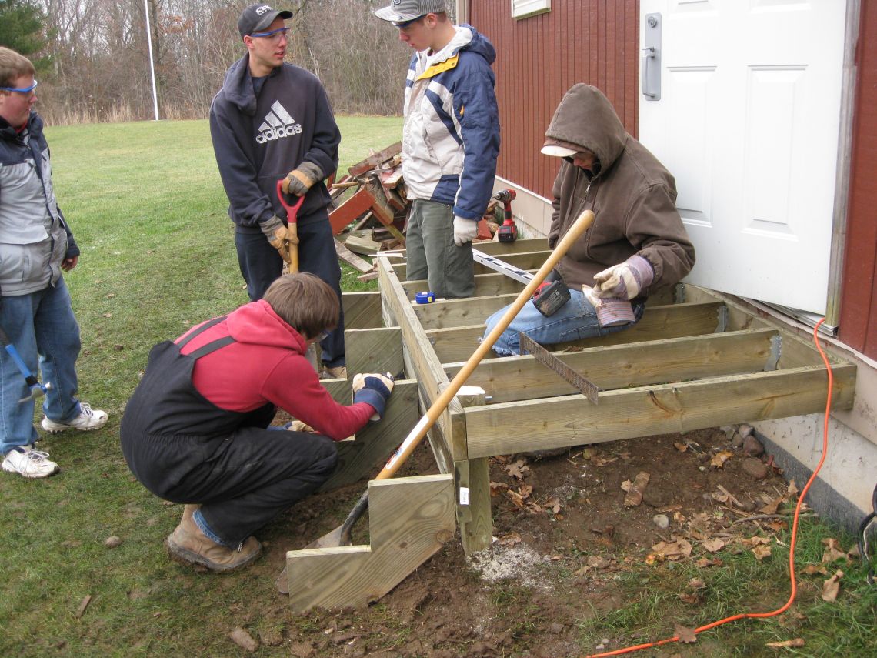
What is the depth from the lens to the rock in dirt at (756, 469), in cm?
399.6
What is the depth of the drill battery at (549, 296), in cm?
397.3
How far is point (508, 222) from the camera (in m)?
5.867
